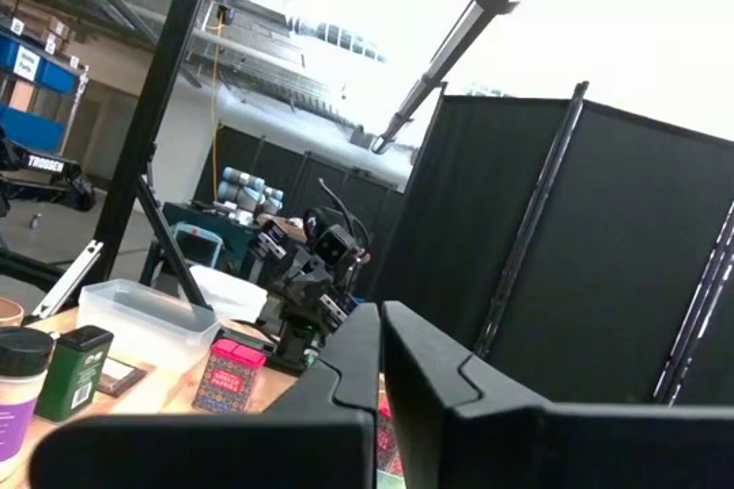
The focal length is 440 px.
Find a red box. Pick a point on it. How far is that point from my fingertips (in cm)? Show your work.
Where the fingertips would meet: at (376, 321), depth ≈ 10.9 cm
Red box: at (226, 387), depth ≈ 53.4 cm
Ahead = object depth - fingertip depth = 53.4 - 10.9 = 42.5 cm
Right of the fingertips ≈ -14.1 cm
Down from the fingertips ≈ 15.3 cm
Straight-line distance = √(ahead² + right² + down²) = √(42.5² + (-14.1)² + 15.3²) = 47.3 cm
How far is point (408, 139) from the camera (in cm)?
463.7
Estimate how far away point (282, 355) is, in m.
0.761
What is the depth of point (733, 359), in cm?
129.8
